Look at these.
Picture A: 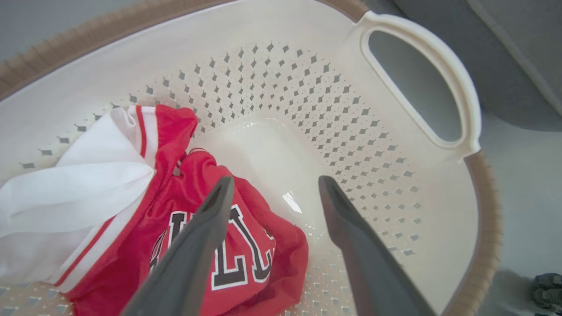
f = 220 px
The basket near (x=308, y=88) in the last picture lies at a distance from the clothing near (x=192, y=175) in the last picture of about 12.8 cm.
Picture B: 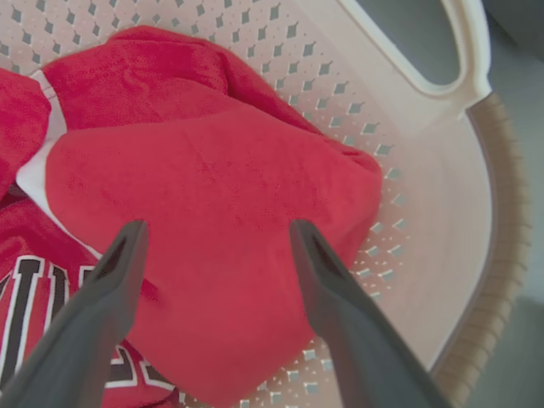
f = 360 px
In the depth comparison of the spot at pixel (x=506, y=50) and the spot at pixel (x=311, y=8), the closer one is the spot at pixel (x=311, y=8).
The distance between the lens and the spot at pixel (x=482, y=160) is 13.5 cm.
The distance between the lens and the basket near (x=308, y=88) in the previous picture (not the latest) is 19.9 cm.
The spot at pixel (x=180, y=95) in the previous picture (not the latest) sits 15.9 cm from the camera.
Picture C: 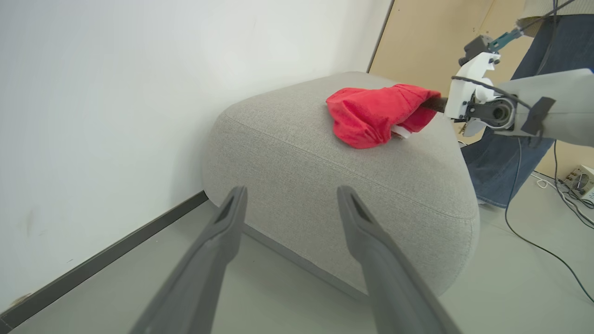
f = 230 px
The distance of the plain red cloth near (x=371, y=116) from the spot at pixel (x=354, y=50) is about 93.5 cm.
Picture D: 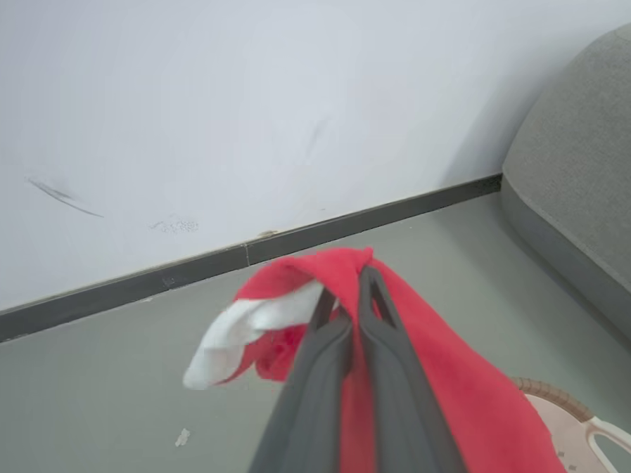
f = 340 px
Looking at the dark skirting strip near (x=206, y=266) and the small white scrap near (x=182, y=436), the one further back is the dark skirting strip.
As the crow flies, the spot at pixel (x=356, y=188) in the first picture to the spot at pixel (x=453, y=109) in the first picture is 11.3 cm.
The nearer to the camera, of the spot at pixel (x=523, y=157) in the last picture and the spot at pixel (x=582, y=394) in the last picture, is the spot at pixel (x=582, y=394) in the last picture.
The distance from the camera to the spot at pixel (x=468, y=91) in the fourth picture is 43.4 cm.
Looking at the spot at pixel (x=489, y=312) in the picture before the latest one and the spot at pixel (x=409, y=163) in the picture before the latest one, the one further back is the spot at pixel (x=489, y=312) in the picture before the latest one.
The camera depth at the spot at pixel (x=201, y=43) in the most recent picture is 30.5 cm.
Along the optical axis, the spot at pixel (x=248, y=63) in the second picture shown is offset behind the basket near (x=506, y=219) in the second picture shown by 5.3 cm.
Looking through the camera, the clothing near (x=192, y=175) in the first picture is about 15.8 cm away.
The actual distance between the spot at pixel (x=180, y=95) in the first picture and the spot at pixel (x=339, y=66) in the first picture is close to 12.5 cm.
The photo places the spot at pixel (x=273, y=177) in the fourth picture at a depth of 43.2 cm.
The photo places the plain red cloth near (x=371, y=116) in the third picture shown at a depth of 36.8 cm.
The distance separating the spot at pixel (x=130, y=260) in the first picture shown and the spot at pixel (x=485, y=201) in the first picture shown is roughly 24.6 cm.
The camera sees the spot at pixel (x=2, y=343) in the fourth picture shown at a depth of 41.4 cm.
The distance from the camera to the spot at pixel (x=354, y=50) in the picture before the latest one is 111.4 cm.
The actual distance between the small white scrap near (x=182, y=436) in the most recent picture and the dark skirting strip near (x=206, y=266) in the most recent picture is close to 21.3 cm.
